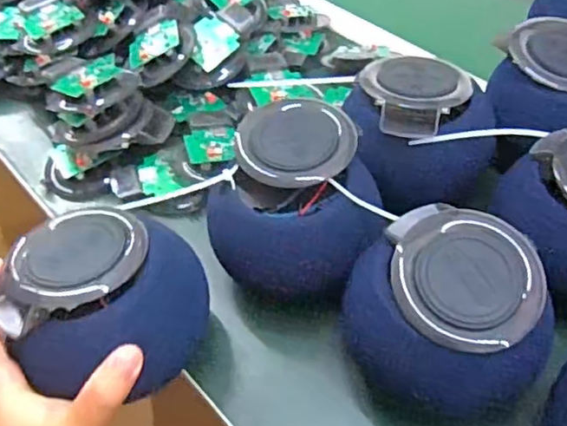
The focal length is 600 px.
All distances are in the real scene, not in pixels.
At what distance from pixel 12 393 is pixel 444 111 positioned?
36.5cm

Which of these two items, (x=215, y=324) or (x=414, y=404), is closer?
(x=414, y=404)

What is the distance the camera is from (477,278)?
36.1cm

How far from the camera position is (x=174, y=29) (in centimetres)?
62.8

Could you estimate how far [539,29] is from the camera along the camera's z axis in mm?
509

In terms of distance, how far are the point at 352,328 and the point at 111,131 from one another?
0.32m

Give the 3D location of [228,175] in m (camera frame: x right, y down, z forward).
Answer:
(-0.041, -0.028, 0.457)

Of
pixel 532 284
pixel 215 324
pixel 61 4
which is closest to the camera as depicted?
pixel 532 284

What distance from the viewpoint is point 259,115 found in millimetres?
470

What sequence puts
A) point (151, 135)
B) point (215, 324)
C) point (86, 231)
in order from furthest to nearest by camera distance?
1. point (151, 135)
2. point (215, 324)
3. point (86, 231)

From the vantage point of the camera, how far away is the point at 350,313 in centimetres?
42.5

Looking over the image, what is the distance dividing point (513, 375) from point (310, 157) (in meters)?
0.20

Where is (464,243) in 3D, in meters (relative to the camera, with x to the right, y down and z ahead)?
(0.112, 0.019, 0.369)

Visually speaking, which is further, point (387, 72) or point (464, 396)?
point (387, 72)

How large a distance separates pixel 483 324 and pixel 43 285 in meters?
0.27

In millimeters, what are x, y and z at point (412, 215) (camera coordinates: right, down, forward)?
(87, 2, 403)

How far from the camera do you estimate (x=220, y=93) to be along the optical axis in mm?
647

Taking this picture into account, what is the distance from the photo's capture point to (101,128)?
0.59 meters

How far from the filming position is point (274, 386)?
0.45 meters

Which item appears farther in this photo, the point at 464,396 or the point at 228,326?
the point at 228,326

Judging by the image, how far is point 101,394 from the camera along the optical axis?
1.205 ft

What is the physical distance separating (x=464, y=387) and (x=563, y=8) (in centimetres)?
43.6

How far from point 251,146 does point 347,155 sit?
0.07 meters
